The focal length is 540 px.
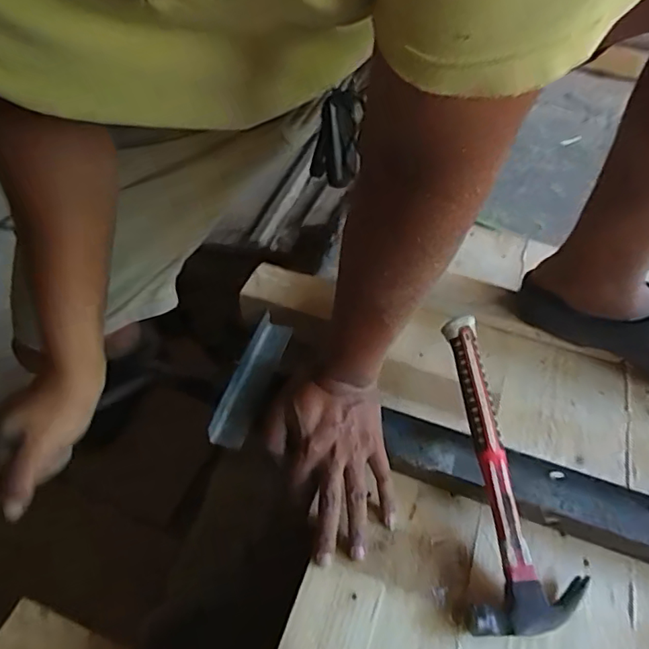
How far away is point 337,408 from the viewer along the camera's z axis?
1.580 feet

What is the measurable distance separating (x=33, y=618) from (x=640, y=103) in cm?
69.5

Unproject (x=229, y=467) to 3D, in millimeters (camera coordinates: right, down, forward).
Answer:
(-128, 191, 712)

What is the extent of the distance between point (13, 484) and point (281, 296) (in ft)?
1.660

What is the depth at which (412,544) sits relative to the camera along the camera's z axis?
1.563 ft

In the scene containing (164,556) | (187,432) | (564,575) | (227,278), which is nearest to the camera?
(564,575)

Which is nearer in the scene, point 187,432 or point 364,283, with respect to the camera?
point 364,283

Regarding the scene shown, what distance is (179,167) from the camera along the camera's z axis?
18.70 inches

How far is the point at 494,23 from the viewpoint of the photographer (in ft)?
0.642

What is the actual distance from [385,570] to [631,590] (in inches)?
8.33

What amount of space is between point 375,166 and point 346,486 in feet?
0.939

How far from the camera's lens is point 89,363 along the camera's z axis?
42.0cm

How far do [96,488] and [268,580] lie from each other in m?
0.405

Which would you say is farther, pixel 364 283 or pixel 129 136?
pixel 129 136

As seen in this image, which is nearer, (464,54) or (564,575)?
(464,54)

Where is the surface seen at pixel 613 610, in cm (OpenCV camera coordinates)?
(24.2, 24.0, 46.0)

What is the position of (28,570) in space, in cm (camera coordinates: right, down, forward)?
(-42.8, 35.5, 75.0)

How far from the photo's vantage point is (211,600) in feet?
2.021

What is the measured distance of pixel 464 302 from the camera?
0.677 m

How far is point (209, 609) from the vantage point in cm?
60.9

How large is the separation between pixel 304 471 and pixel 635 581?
0.302 m

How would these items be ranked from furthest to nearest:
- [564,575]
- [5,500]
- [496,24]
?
[564,575]
[5,500]
[496,24]

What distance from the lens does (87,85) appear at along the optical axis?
0.286 meters
